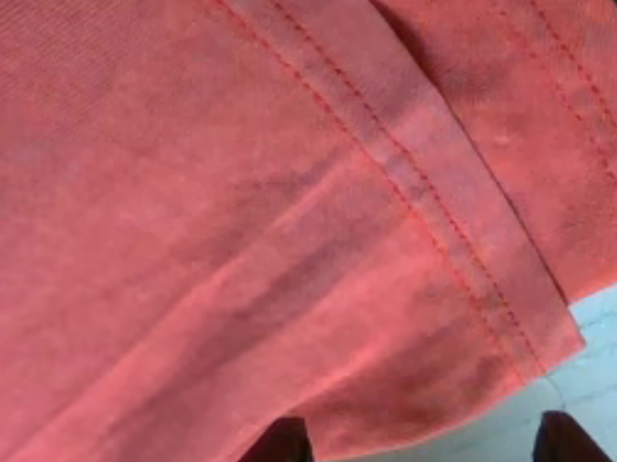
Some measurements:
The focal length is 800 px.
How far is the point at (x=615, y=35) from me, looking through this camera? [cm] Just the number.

14.5

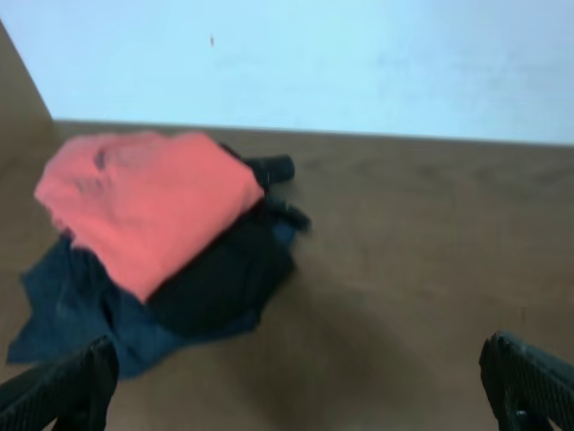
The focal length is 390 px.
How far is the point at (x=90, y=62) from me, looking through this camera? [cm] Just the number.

68.9

